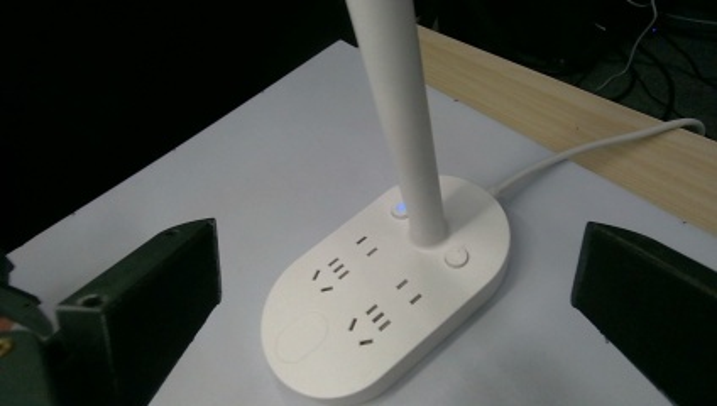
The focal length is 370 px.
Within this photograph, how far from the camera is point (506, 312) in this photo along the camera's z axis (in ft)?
0.76

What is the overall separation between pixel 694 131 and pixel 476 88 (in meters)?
0.19

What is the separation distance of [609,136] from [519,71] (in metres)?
0.12

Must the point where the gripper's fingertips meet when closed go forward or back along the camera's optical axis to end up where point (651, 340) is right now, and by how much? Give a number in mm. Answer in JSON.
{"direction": "back", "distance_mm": 41}

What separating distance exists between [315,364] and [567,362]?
0.14 m

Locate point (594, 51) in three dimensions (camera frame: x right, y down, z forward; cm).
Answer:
(79.1, -50.6, 122.0)

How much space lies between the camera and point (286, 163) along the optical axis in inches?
14.45

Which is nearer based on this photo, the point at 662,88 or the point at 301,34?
the point at 301,34

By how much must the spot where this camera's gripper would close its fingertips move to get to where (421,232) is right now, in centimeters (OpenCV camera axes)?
(3.0, 1.2, 11.4)

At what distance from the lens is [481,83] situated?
39.1 centimetres

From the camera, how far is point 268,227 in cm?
32.4

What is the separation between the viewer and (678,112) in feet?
3.47

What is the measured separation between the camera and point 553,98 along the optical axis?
0.35 metres

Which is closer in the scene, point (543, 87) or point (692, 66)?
point (543, 87)

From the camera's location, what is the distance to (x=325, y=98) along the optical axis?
412 mm

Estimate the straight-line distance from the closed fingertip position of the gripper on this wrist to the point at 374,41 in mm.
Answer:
66

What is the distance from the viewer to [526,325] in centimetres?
22.3

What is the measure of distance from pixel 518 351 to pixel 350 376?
100mm

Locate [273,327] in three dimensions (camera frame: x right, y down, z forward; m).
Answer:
(-0.054, 0.079, 0.234)

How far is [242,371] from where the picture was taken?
0.25 m

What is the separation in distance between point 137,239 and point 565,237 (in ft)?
1.23

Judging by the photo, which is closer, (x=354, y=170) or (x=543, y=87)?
(x=354, y=170)

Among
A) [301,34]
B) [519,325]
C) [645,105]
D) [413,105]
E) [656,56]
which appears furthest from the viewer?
[656,56]

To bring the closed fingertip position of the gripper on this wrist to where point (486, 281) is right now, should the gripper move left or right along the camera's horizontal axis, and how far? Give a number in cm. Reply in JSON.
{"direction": "right", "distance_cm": 6.6}

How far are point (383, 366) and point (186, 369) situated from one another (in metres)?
0.15

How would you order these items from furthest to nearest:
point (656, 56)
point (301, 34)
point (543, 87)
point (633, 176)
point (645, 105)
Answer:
point (656, 56)
point (645, 105)
point (301, 34)
point (543, 87)
point (633, 176)

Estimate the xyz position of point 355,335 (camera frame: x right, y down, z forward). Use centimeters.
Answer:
(-0.1, 7.9, 21.7)
